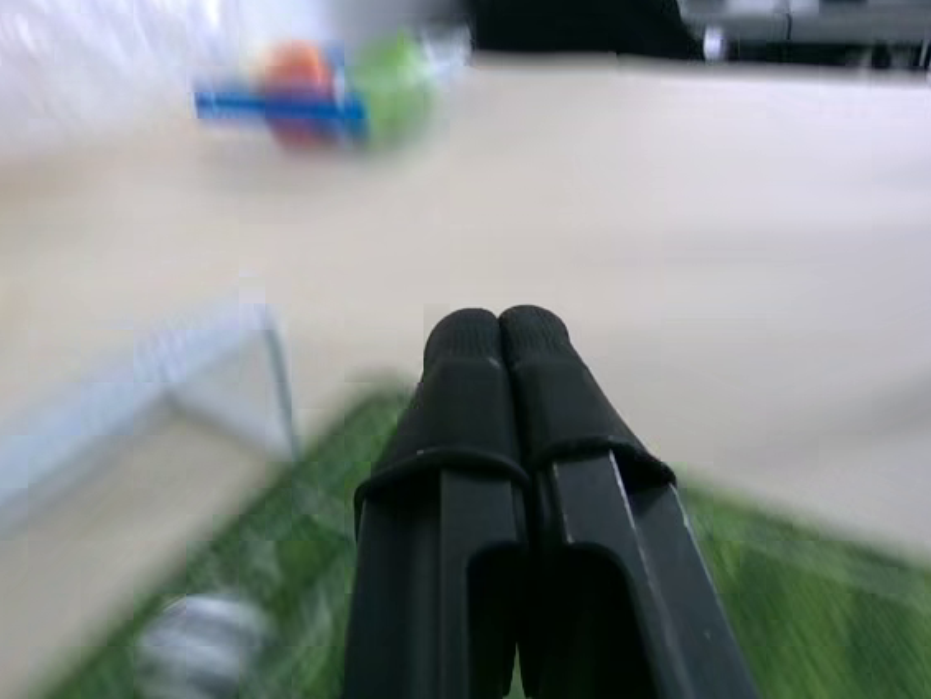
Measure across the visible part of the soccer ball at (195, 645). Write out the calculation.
True span ~ 3.2 cm
Edges: (135, 645), (266, 645)
Span in pixels = 266 - 135 = 131 px
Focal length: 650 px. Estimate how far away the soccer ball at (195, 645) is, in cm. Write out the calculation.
Distance from the camera = focal length * true span / span in pixels = 650 * 3.2 / 131 = 15.9 cm
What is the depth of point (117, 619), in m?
0.159
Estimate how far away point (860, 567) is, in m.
0.158
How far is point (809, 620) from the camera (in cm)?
14.8
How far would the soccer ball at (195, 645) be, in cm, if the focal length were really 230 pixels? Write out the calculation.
Distance from the camera = focal length * true span / span in pixels = 230 * 3.2 / 131 = 5.6 cm
